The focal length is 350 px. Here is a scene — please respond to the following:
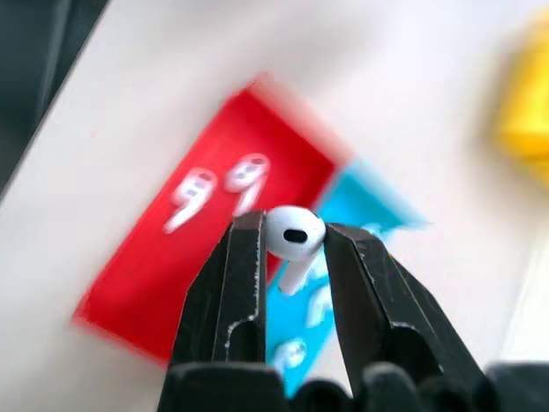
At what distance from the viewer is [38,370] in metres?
0.174

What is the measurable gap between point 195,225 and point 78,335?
0.083m

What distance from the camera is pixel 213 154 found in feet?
0.664

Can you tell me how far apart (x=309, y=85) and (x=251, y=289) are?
0.190 meters

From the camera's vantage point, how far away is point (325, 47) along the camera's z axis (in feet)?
0.759

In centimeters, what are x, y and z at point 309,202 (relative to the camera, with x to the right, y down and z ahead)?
(2.1, -0.2, 21.0)

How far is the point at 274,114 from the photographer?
206 mm

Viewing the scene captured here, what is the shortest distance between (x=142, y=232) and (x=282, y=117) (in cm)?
10.3

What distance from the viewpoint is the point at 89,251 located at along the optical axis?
182 mm

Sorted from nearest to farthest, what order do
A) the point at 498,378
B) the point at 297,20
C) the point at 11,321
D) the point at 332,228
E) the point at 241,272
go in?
the point at 498,378 → the point at 241,272 → the point at 332,228 → the point at 11,321 → the point at 297,20

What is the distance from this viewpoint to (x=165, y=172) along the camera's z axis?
0.195 metres

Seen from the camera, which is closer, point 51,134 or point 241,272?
point 241,272

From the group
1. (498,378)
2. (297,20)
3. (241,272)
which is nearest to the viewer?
(498,378)

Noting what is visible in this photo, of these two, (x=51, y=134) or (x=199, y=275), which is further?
(x=51, y=134)

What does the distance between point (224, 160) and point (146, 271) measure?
0.077 m

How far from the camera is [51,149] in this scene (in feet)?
0.573

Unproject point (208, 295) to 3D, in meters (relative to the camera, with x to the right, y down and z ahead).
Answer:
(-0.012, 0.017, 0.064)

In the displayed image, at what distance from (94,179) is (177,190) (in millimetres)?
43

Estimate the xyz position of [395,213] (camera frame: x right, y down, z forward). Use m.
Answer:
(0.079, 0.005, 0.229)

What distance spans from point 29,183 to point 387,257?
17.8 centimetres

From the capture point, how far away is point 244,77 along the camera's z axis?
0.693 ft

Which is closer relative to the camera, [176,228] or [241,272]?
[241,272]

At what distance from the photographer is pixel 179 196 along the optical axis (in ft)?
0.638
